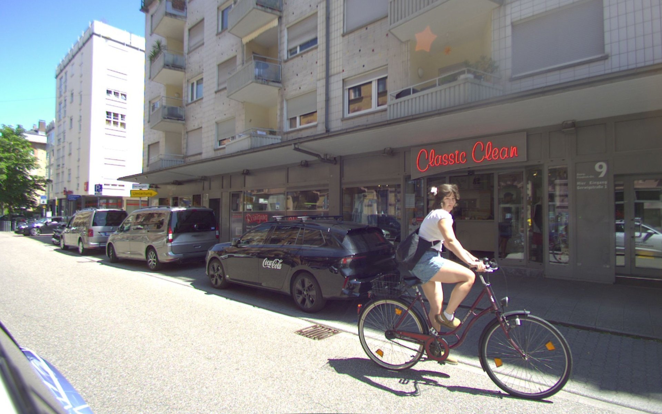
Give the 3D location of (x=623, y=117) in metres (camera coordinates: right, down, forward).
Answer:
(6.01, -1.73, 6.94)

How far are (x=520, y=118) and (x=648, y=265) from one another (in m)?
3.83

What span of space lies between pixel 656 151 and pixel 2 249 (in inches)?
919

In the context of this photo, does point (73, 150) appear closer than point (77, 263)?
No

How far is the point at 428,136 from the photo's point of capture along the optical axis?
915 centimetres

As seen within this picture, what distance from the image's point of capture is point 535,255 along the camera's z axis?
27.4 feet

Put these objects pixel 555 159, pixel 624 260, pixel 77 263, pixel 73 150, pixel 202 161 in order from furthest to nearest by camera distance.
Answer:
pixel 73 150
pixel 202 161
pixel 77 263
pixel 555 159
pixel 624 260

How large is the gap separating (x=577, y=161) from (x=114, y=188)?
36.0m

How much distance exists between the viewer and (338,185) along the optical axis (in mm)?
11720

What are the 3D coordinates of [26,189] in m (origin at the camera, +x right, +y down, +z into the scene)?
(-38.30, -1.99, 43.98)

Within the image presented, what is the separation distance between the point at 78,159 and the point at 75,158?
1085mm

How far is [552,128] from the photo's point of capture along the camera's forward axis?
7757 millimetres

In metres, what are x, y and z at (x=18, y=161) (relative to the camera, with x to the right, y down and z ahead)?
(-38.24, -5.41, 42.83)

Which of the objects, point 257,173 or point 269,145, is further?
point 257,173

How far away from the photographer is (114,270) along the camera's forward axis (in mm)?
9807

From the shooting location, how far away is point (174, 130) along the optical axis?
2000cm

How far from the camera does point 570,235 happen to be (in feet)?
25.3

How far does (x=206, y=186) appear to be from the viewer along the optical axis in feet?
58.3

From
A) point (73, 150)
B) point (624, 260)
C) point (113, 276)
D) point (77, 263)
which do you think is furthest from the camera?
point (73, 150)

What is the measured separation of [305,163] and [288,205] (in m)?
1.82

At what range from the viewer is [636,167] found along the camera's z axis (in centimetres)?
678

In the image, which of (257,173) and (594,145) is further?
(257,173)

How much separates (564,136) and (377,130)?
13.7 feet
